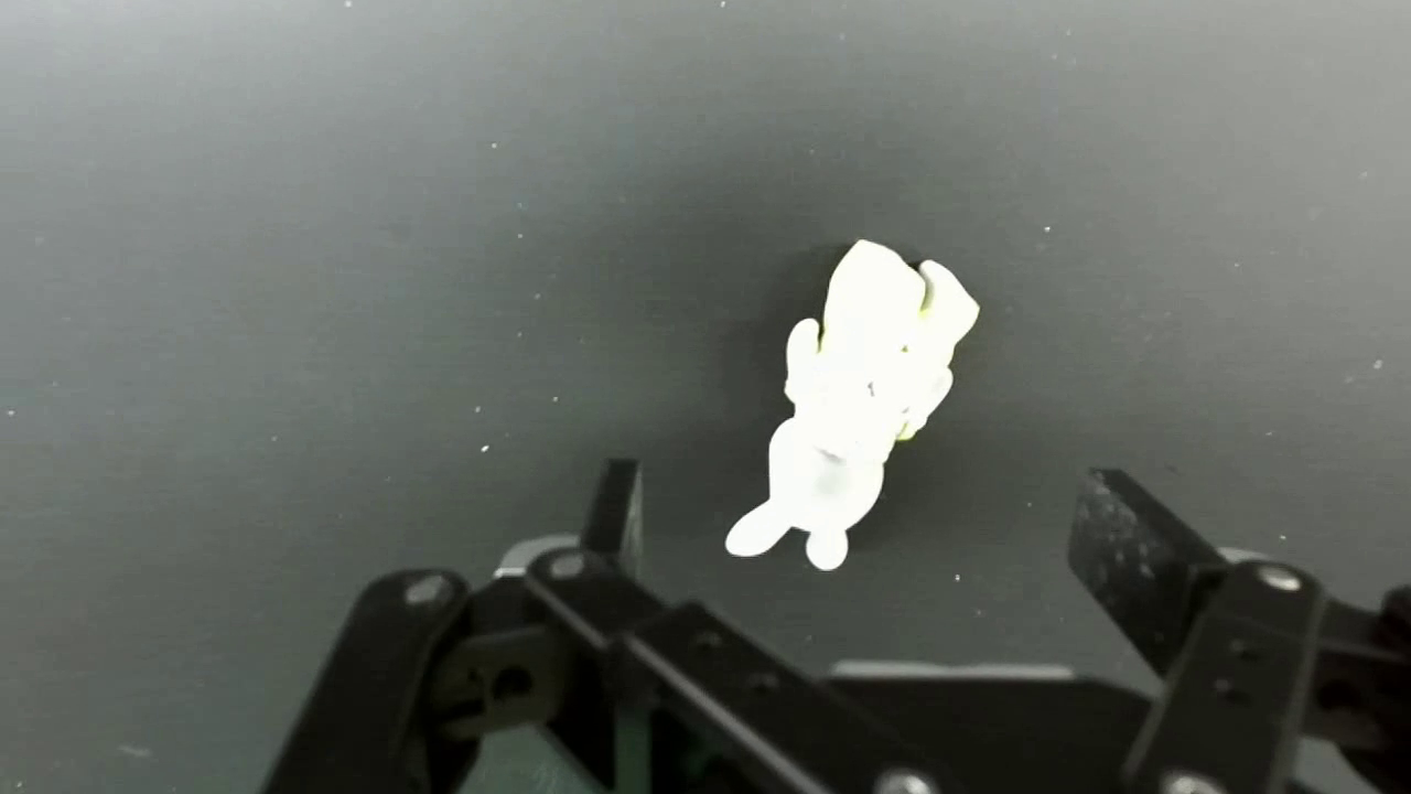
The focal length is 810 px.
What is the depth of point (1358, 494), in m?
0.254
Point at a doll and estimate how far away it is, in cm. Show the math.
Pixel: (854, 386)
Opposite edges: (806, 533), (907, 263)
Size in pixels = sqrt((907 - 806)**2 + (533 - 263)**2) = 288 px
True size ~ 8.1 cm
Distance from the camera = focal length * true size / size in pixels = 810 * 8.1 / 288 = 22.8 cm
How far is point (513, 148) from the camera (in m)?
0.216
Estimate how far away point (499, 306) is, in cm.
23.3
